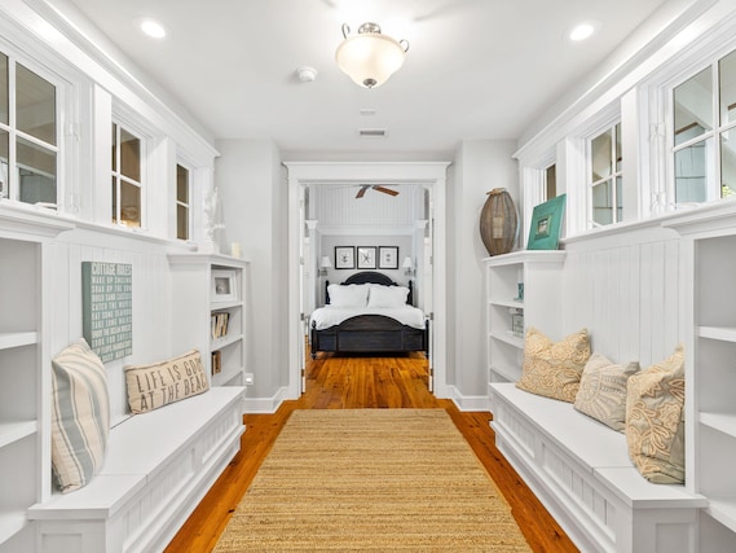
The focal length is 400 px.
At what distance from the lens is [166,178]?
2.80 metres

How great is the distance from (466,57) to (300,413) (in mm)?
2915

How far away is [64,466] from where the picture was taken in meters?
1.47

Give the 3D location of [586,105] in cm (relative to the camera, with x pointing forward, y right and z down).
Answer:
(252, 137, -107)

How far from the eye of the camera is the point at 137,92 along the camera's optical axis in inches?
94.4

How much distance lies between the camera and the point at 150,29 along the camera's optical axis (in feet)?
6.74

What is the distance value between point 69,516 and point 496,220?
3.12 m

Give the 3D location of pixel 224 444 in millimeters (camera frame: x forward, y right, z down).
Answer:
(2473, -876, 1026)

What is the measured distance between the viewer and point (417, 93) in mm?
2746

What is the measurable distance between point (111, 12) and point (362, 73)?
48.2 inches

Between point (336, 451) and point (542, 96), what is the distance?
2.81 meters

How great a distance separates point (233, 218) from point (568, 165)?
270cm

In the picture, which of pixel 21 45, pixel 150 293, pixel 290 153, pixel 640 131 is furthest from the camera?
pixel 290 153

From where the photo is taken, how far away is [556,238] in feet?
9.25

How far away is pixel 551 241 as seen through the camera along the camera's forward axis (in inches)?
112

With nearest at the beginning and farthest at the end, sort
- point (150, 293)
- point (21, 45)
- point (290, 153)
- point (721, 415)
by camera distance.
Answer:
point (721, 415), point (21, 45), point (150, 293), point (290, 153)

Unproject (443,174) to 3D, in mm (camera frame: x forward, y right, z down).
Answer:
(3916, 727, -990)

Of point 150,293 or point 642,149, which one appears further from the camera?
point 150,293

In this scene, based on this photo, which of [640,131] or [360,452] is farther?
[360,452]

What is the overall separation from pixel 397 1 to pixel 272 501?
249cm

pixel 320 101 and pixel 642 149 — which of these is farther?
pixel 320 101

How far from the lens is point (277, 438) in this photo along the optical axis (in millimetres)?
2927

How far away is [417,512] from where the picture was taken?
1965mm
